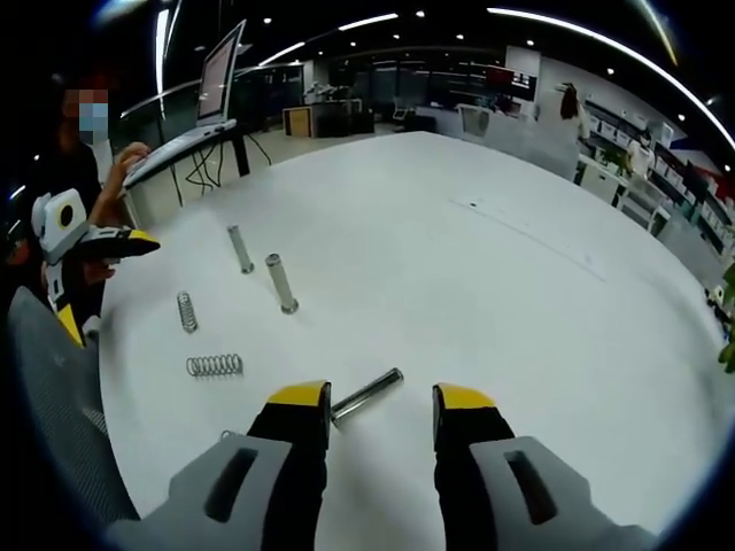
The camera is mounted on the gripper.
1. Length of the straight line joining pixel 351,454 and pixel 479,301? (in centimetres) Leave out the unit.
17.5
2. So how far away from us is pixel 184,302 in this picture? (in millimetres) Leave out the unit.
204
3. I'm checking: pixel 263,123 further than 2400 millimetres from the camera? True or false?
true
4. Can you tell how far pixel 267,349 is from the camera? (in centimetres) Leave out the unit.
18.1
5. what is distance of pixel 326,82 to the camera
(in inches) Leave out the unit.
145.1
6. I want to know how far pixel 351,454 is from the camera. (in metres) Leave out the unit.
0.126
